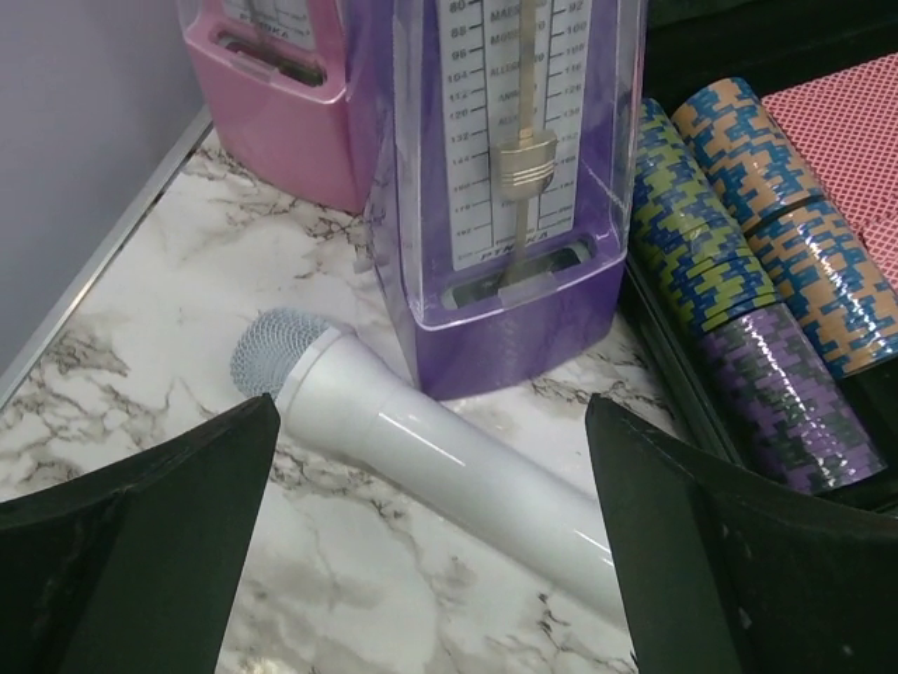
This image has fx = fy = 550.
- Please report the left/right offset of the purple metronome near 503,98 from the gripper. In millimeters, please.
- 18 millimeters to the right.
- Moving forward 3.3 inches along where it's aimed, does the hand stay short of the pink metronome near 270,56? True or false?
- True.
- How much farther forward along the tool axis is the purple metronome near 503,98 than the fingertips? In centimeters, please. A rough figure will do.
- About 5 centimeters.
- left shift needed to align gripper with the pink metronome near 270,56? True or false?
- True.
